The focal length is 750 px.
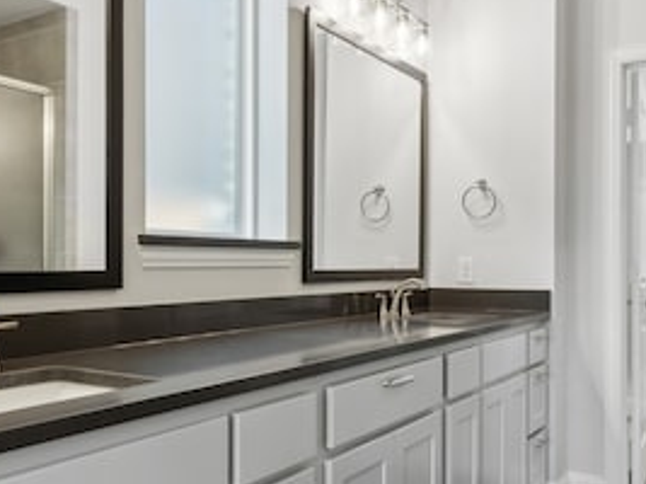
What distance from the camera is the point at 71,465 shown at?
1.05 metres

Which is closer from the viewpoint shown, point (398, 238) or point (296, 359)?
point (296, 359)

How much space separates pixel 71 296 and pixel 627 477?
2748mm

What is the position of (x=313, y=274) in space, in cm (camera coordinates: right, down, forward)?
(-5, 12, 272)

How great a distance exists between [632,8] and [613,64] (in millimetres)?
256

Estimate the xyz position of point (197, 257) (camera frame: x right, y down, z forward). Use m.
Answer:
(-0.38, 0.05, 2.18)

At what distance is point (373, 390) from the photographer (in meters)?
1.87

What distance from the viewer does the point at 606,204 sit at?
11.5ft

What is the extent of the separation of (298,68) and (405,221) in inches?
39.2

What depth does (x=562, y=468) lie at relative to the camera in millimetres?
3491

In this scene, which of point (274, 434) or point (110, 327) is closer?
point (274, 434)

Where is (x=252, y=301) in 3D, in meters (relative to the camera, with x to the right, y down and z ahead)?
(-0.23, 0.19, 2.39)

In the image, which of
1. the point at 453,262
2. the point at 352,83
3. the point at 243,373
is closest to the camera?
the point at 243,373

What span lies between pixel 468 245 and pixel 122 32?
6.90 feet

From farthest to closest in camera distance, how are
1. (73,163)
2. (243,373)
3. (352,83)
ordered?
(352,83) → (73,163) → (243,373)

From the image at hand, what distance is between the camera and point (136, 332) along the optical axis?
1.94 meters

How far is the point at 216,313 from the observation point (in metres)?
2.23

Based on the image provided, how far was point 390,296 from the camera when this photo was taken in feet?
10.5

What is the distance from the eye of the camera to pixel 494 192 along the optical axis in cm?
351

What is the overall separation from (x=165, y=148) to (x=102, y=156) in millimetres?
405

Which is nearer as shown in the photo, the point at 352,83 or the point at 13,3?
the point at 13,3

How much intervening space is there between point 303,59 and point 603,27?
5.34 ft

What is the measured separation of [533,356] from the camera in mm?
3167
